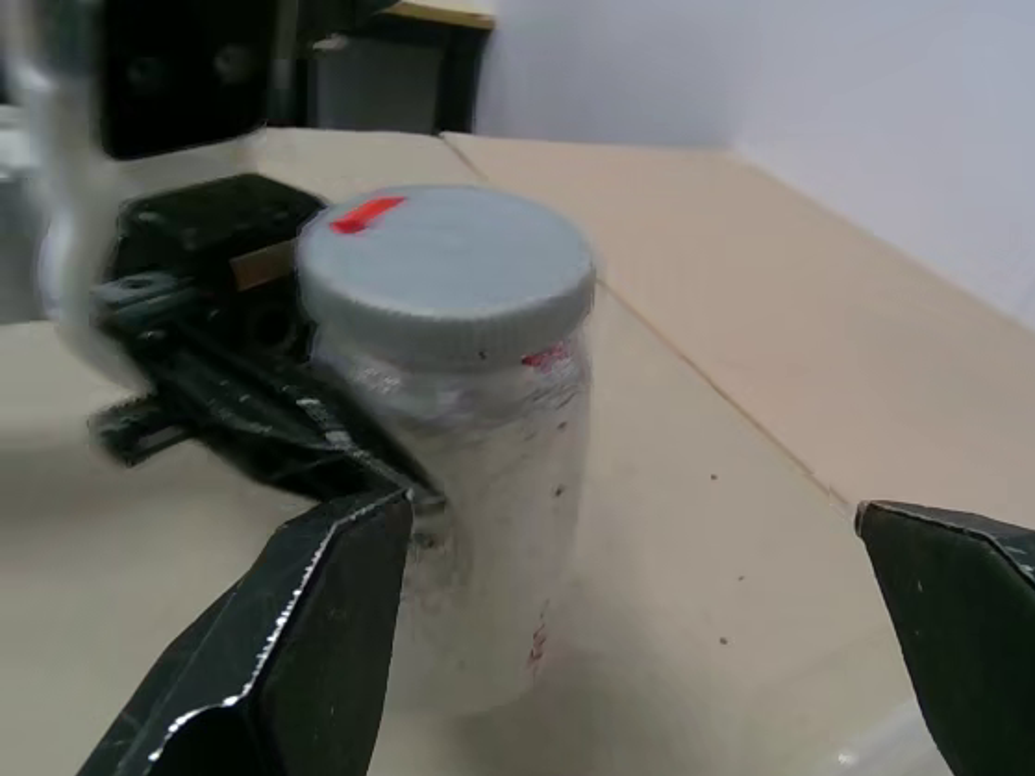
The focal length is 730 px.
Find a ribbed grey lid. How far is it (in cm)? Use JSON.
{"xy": [441, 276], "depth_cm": 11.8}
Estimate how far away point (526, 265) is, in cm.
12.3
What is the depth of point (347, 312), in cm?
11.7
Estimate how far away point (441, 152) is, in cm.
68.3
